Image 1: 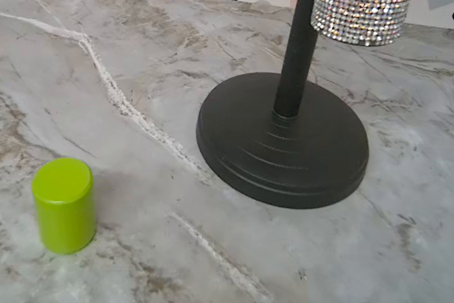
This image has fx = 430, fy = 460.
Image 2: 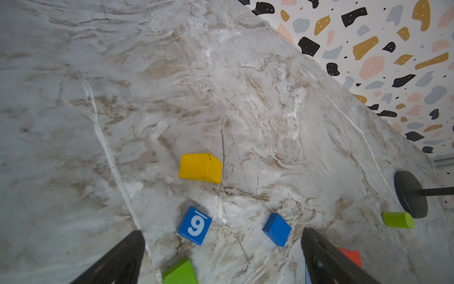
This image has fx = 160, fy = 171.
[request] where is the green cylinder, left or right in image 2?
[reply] Right
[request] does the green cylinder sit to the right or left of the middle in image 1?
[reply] Left
